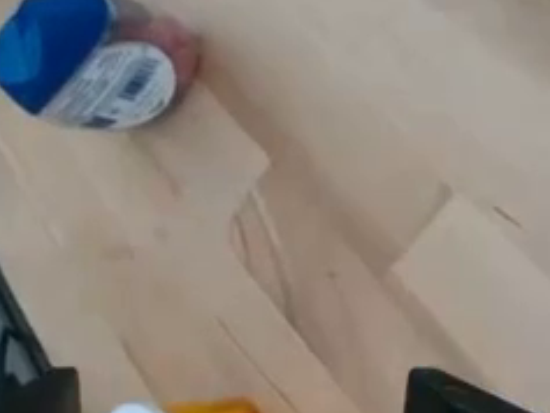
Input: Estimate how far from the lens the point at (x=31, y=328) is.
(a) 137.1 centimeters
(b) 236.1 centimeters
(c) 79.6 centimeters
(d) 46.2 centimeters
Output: (d)
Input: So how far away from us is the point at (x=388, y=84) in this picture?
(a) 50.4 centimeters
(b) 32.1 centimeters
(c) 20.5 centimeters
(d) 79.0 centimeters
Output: (b)
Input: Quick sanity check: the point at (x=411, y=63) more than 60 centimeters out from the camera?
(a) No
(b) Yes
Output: (a)
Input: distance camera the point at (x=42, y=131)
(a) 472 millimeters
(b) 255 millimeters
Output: (a)
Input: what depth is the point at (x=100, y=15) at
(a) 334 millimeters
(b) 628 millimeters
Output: (a)
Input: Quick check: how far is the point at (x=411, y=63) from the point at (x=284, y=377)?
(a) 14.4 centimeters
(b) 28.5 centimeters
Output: (a)
